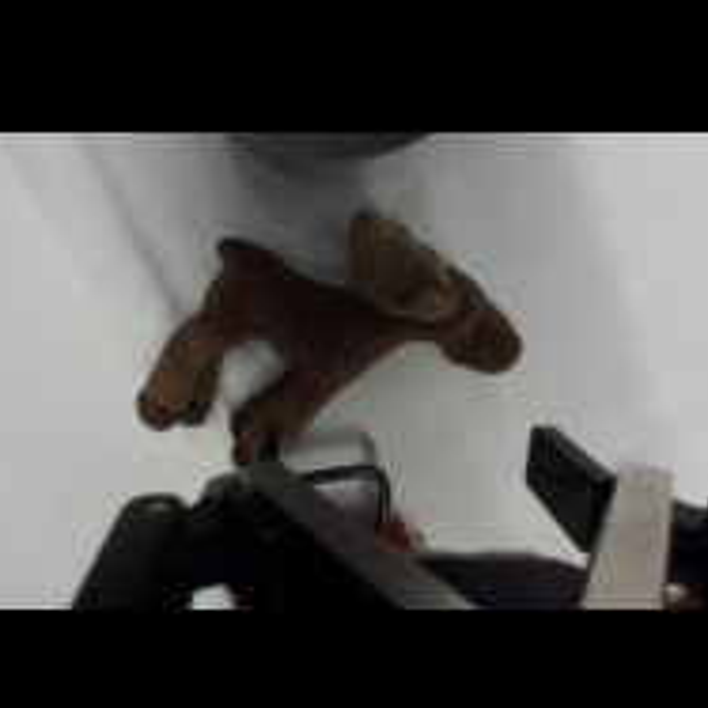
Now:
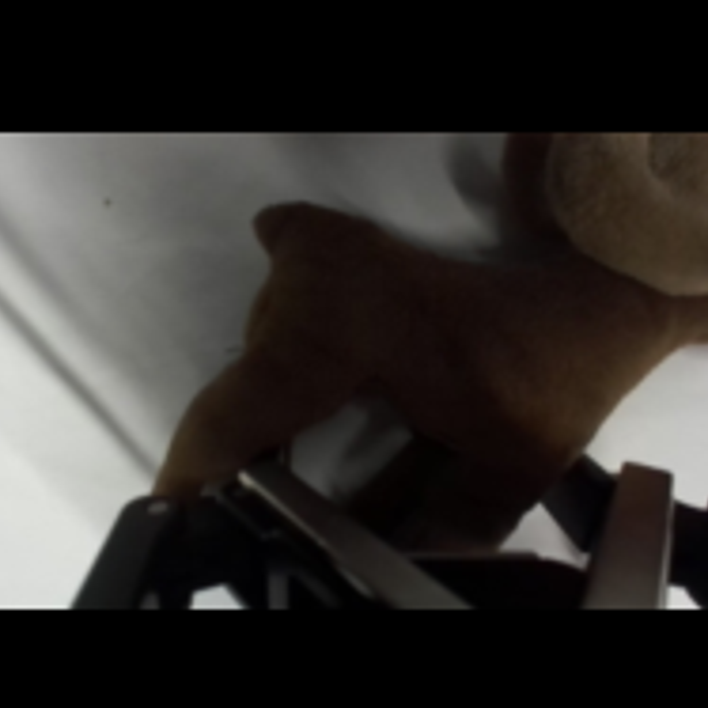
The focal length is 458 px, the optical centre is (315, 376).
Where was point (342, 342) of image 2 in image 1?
[244, 304]
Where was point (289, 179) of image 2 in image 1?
[242, 219]
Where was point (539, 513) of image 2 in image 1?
[346, 422]
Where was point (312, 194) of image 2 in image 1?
[252, 229]
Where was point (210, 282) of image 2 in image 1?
[191, 263]
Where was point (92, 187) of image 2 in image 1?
[139, 202]
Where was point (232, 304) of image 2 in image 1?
[201, 277]
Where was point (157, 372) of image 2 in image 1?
[154, 305]
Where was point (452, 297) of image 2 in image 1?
[297, 293]
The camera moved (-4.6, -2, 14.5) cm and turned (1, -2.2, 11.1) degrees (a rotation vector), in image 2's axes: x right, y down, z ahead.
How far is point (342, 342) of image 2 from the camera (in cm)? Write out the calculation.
In image 1: (244, 304)
Lens distortion: small
Corrected for the turn = (244, 304) rotated by (-1, 2.2, -11.1) degrees = (250, 326)
Disparity in x = 250 - 342 = -92 px
Pixels from centre = 250 - 315 = -65 px
Depth = (focal length * move right - pixels from centre * move ahead) / disparity = (458 * (-4.6) - (-65) * 14.5) / (-92) = (-2106.8 - (-942.5)) / (-92) = -1164.3 / (-92) = 12.7 cm
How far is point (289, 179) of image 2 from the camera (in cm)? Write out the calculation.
In image 1: (242, 219)
Lens distortion: small
Corrected for the turn = (242, 219) rotated by (-1, 2.2, -11.1) degrees = (232, 244)
Disparity in y = 244 - 179 = 65 px
Pixels from centre = 244 - 376 = -132 px
Depth = (focal length * move down - pixels from centre * move ahead) / disparity = (458 * (-2) - (-132) * 14.5) / 65 = (-916 - (-1914)) / 65 = 998 / 65 = 15.4 cm
